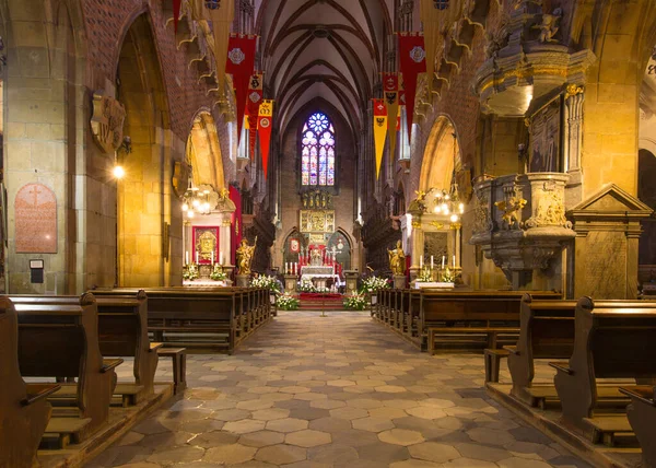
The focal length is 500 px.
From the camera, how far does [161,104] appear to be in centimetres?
1120

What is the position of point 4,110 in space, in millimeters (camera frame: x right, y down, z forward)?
(-4474, -1703, 6965)

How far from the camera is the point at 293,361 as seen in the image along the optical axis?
271 inches

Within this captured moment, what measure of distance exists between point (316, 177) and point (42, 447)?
3563 centimetres

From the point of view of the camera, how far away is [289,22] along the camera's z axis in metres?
26.7

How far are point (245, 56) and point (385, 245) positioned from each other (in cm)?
1361

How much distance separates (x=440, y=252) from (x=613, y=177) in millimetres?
10748

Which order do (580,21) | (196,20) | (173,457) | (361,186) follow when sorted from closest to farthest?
(173,457) < (580,21) < (196,20) < (361,186)

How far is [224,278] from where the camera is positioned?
16359mm

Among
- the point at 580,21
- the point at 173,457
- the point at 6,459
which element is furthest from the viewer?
the point at 580,21

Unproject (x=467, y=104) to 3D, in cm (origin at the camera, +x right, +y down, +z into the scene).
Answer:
(341, -317, 1230)

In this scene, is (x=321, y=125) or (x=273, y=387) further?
(x=321, y=125)

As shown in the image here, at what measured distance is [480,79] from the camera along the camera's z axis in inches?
306

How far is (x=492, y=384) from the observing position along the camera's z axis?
507 centimetres

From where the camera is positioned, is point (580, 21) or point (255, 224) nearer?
point (580, 21)

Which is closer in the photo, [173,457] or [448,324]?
[173,457]

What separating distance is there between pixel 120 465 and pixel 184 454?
40 cm

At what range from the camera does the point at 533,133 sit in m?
9.28

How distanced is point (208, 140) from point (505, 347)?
45.0ft

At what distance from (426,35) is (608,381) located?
33.6 ft

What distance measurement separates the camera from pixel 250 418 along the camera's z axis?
13.8 ft

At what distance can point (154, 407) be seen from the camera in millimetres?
4359

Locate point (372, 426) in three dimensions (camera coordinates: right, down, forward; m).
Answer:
(0.35, 1.53, 3.98)
